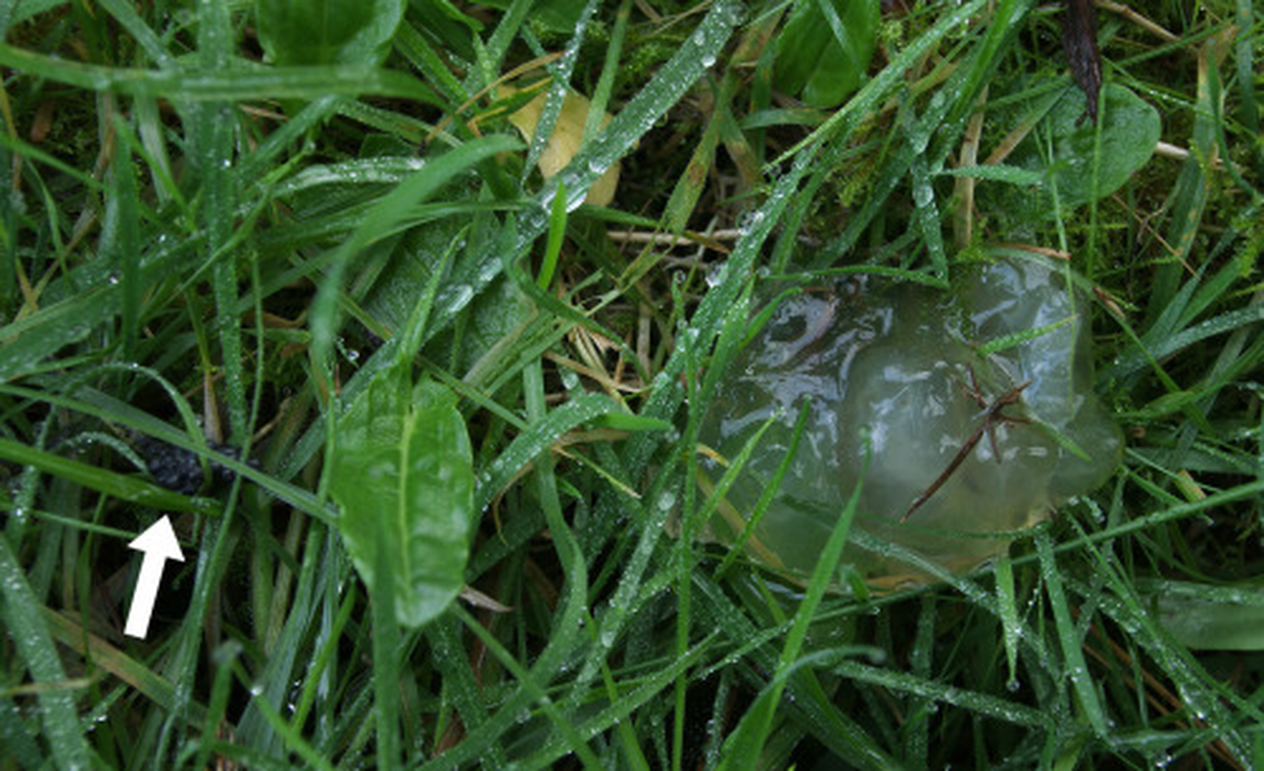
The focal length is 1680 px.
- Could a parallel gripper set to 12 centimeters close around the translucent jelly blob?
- yes
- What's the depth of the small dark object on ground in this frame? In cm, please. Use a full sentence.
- By my estimate, the small dark object on ground is 25.8 centimeters from the camera.
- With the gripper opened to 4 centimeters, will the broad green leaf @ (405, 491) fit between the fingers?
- yes
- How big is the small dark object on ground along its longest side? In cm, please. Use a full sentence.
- Measured along its longest side, the small dark object on ground is about 1.8 centimeters.
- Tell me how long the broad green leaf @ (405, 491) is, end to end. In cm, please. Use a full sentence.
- Measured along its longest side, the broad green leaf @ (405, 491) is about 3.7 centimeters.
